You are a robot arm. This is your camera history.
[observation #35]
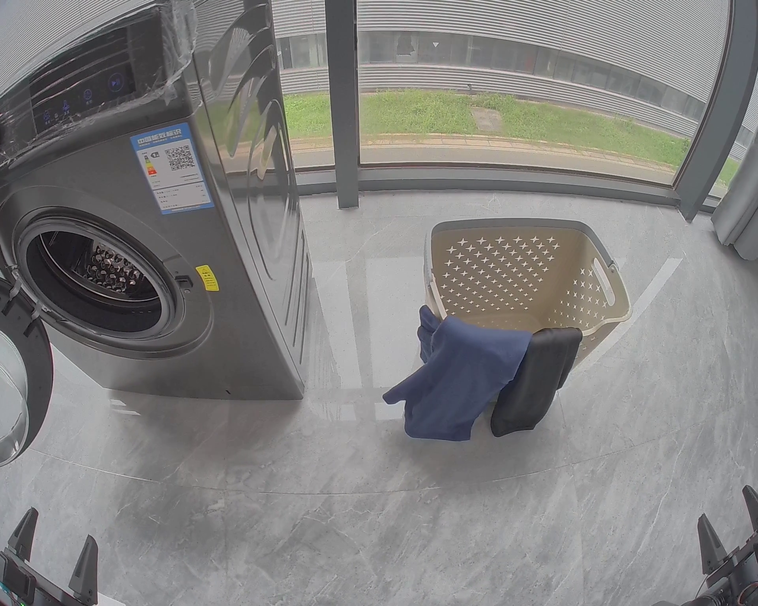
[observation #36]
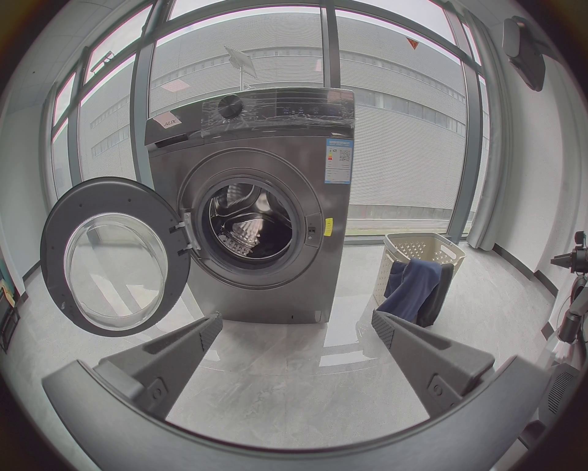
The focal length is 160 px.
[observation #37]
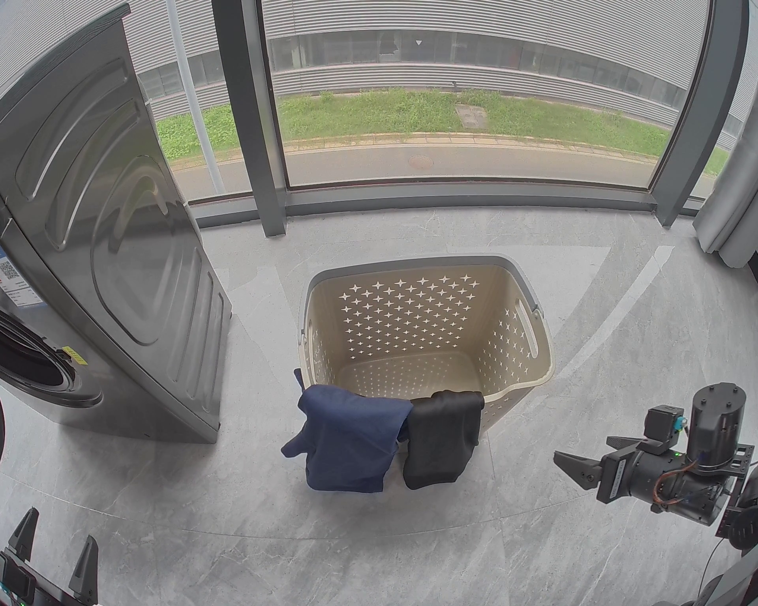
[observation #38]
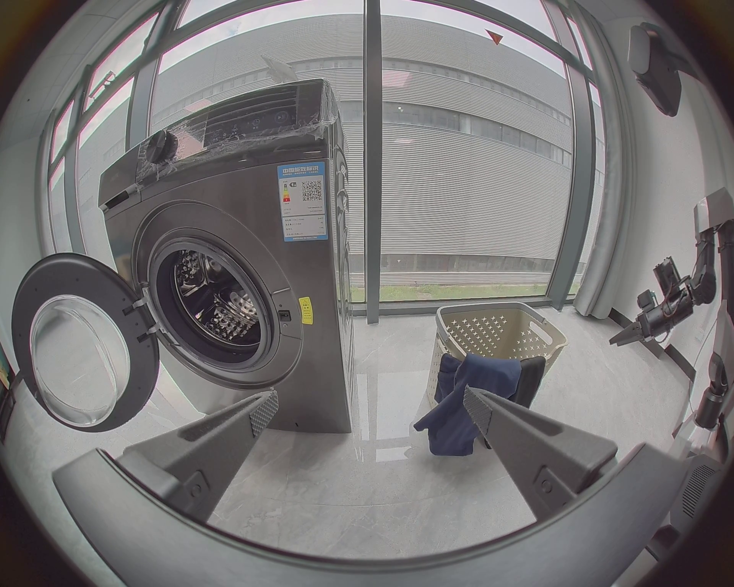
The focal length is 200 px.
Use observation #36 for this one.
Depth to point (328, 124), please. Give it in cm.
31.8cm
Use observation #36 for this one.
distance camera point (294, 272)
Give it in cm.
52.0cm
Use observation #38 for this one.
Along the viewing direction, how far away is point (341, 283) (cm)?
36.8cm
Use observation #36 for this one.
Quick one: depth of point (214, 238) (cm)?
53.2cm
